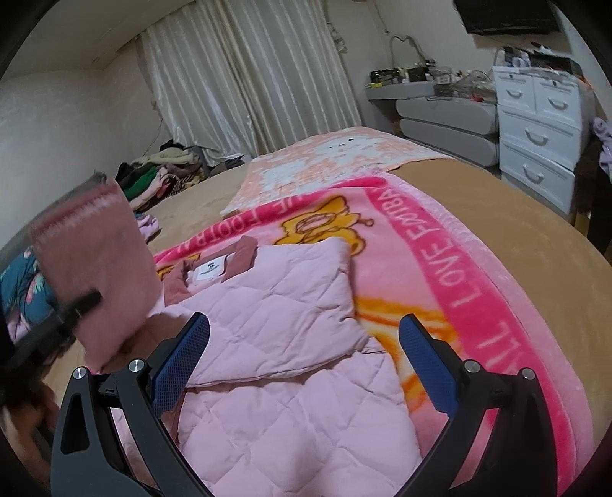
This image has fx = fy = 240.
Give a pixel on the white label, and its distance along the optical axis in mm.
<212, 270>, 465 mm

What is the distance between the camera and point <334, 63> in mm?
1928 mm

